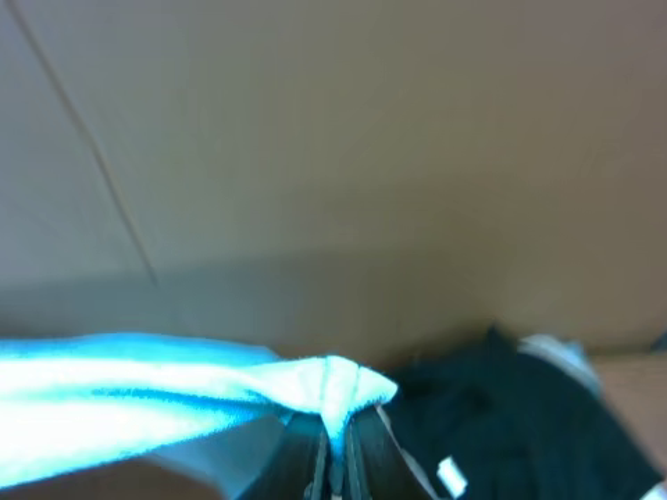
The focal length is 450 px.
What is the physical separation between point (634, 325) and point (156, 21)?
664 millimetres

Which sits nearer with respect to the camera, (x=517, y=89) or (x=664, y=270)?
(x=517, y=89)

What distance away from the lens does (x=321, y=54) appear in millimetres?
270

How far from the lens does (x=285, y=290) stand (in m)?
0.457

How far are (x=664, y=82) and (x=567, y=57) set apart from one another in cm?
8.5

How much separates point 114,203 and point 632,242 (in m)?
0.490

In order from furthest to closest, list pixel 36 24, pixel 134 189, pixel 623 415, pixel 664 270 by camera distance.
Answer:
pixel 623 415, pixel 664 270, pixel 134 189, pixel 36 24

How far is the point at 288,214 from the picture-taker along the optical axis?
0.374 m

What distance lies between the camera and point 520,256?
1.489 ft

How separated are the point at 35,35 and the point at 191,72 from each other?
82 millimetres

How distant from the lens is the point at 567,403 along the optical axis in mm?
432

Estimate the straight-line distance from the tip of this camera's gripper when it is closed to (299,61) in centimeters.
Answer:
23.2

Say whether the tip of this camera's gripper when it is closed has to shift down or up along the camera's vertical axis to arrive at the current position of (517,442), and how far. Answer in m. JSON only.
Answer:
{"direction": "down", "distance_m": 0.143}

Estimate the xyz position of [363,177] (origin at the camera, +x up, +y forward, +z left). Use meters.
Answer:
(0.057, 0.351, -0.023)

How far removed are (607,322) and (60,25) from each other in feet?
2.148

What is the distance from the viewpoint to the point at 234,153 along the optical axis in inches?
12.60

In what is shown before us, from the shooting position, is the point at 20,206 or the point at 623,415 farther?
the point at 623,415

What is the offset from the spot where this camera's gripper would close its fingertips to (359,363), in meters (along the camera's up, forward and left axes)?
(-0.117, 0.507, -0.034)

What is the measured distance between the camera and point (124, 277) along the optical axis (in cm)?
41.6

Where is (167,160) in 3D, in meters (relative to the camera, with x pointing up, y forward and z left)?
(0.063, 0.318, 0.117)

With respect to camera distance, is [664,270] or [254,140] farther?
[664,270]

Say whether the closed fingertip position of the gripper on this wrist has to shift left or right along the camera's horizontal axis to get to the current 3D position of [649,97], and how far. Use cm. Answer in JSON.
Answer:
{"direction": "right", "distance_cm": 22.8}

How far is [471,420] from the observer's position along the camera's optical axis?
43.0cm

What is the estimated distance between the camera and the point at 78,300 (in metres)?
0.436

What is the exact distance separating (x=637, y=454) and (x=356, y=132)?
39.2 cm

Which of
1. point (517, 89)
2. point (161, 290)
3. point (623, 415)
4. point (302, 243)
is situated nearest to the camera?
point (517, 89)

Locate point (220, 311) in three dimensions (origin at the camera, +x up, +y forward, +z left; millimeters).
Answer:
(-65, 475, 119)
